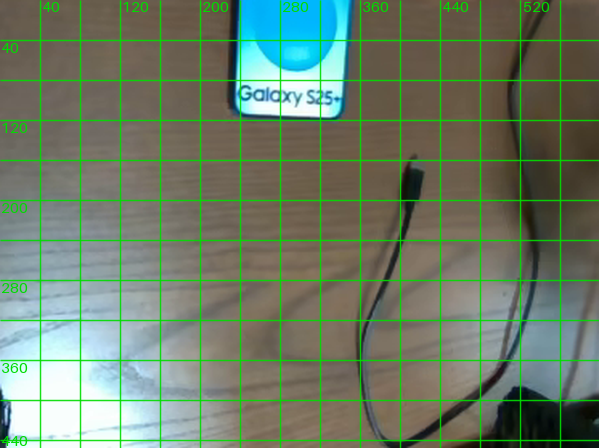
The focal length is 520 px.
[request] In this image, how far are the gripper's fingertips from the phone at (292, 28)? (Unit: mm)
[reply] 253 millimetres.
